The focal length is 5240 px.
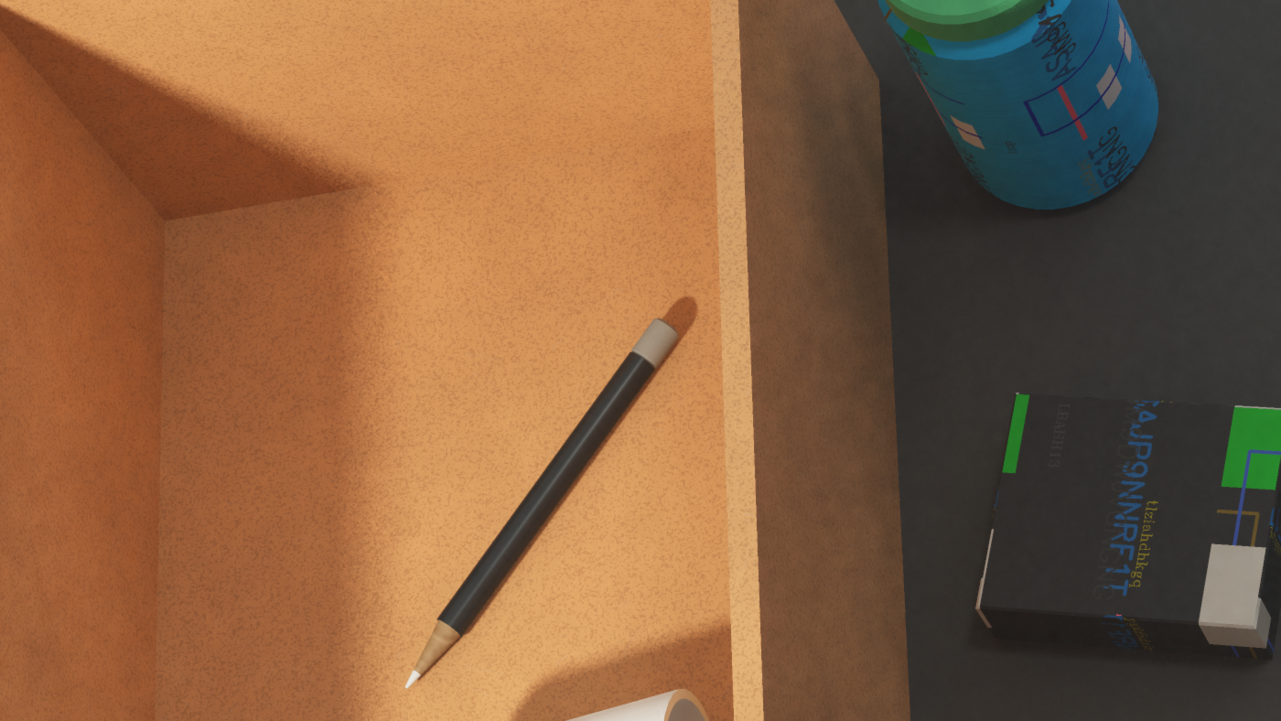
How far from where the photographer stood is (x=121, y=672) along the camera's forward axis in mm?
1679

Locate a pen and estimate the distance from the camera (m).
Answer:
(547,491), 1.682 m

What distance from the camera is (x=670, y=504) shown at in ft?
5.50

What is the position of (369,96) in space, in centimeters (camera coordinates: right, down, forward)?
(-8.9, -8.6, 170.8)

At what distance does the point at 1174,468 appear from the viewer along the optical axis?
1602 mm

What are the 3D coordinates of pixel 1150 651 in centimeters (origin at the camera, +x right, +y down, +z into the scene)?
(15.7, 9.0, 160.8)

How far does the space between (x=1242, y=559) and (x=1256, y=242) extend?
0.402 feet

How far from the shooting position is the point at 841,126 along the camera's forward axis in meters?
1.66

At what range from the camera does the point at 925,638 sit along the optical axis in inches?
64.29

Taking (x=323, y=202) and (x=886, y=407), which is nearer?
(x=886, y=407)

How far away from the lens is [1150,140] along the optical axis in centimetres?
167.5

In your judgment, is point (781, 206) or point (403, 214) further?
point (403, 214)

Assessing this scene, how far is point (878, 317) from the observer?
1.67m

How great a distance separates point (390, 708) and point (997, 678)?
0.654 feet

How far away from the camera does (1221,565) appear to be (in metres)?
1.58

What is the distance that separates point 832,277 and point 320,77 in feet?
0.64

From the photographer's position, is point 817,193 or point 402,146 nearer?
point 817,193

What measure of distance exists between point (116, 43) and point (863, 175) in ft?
0.80
